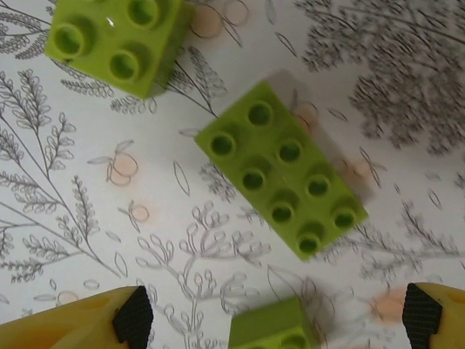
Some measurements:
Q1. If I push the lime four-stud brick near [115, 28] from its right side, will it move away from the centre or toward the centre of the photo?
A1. away from the centre

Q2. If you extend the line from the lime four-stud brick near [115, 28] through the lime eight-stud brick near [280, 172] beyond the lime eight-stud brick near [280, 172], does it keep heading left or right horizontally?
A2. right

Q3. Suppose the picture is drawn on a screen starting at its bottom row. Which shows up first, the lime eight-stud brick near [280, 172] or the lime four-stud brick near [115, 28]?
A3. the lime eight-stud brick

